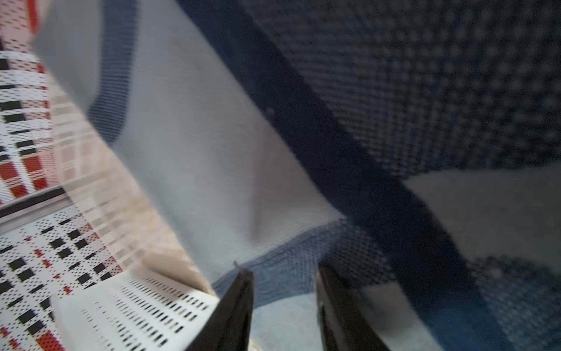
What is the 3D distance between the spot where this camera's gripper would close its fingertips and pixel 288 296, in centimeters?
2.5

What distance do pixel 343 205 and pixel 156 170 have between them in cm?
11.1

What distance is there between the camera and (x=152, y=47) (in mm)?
84

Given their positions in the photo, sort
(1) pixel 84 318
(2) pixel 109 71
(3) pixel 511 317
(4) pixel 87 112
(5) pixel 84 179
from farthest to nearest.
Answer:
(5) pixel 84 179, (1) pixel 84 318, (4) pixel 87 112, (2) pixel 109 71, (3) pixel 511 317

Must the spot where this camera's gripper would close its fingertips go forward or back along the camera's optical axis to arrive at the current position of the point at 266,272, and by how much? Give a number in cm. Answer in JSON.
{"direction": "forward", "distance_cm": 2.1}

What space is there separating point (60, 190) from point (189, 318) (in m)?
0.625

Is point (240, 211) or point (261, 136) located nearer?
point (261, 136)

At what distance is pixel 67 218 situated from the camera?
56.0 cm

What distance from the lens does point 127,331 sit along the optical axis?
208 mm

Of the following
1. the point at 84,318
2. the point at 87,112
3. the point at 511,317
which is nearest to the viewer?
the point at 511,317

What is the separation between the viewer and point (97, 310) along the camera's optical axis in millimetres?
251

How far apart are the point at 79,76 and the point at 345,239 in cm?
18.1

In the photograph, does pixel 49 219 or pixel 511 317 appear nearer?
pixel 511 317

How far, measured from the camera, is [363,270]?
3.31 inches

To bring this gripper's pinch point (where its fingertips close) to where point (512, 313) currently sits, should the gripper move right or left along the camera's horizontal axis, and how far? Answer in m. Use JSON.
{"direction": "right", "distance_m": 0.073}

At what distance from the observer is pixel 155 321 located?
0.702 ft

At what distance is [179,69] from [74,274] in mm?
748

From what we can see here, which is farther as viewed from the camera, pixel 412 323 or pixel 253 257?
pixel 253 257

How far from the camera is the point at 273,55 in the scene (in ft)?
0.215

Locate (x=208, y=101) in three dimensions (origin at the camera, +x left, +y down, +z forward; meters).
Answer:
(0.030, -0.028, 0.082)

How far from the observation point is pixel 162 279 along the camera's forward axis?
11.70 inches

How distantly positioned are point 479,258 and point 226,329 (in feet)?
0.270

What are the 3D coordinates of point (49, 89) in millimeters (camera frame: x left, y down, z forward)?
(319, -109, 272)

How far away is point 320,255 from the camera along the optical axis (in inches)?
3.64

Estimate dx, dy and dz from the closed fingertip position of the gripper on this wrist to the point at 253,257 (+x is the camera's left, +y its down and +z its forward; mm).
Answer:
(16, -5, 22)

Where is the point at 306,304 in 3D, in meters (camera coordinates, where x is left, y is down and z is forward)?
(-0.015, 0.068, 0.110)

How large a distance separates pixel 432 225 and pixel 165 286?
32.8cm
